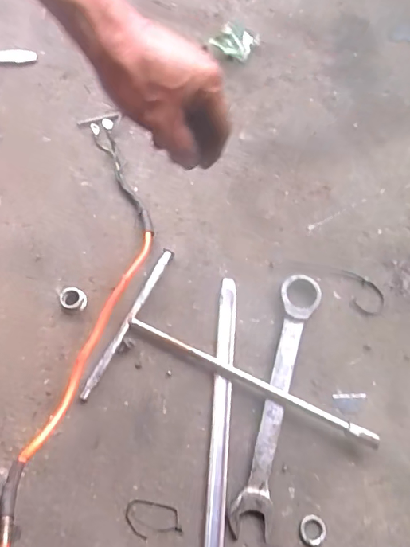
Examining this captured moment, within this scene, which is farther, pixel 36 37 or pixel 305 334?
pixel 36 37

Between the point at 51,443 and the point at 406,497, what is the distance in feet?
1.097

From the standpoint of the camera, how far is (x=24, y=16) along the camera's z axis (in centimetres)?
62.1

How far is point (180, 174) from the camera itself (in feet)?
1.784

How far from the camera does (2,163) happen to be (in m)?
0.540

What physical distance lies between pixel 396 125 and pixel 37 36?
48.0cm

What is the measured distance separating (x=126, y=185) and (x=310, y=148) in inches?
9.04

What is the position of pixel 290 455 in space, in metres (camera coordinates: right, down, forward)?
(0.082, 0.174, 0.432)

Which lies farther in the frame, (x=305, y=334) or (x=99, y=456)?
(x=305, y=334)

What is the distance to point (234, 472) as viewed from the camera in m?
0.419

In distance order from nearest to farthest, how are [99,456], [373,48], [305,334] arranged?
[99,456], [305,334], [373,48]

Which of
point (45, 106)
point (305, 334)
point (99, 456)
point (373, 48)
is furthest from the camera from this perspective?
point (373, 48)

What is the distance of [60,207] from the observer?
52.0 cm

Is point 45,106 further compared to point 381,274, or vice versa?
point 45,106

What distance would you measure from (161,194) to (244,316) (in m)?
0.171

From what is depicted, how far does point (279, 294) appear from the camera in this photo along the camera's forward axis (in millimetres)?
484

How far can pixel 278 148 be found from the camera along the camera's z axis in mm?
561

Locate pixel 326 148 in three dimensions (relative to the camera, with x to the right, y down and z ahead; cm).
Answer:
(15.1, -15.5, 56.7)

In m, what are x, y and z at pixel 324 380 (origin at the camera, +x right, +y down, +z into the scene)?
(0.121, 0.109, 0.457)

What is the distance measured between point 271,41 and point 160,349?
1.483 ft

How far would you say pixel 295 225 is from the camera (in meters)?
0.523

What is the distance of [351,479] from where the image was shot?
427 mm

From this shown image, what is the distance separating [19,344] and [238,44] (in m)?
0.464
